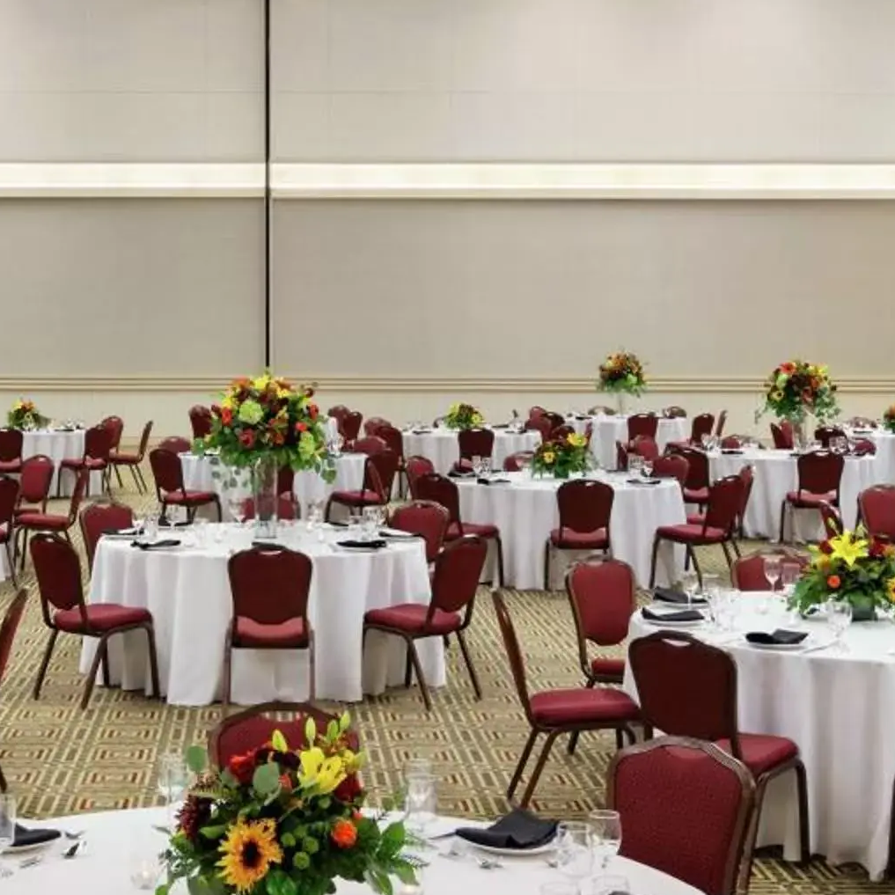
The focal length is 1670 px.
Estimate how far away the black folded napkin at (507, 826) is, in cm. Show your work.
Opposite edges: (455, 832), (558, 832)
True size: about 25.3 cm
Size in the image = 558 - 455 = 103 px
Distance from the camera = focal length * true size / size in the image = 1670 * 25.3 / 103 = 410.2 cm
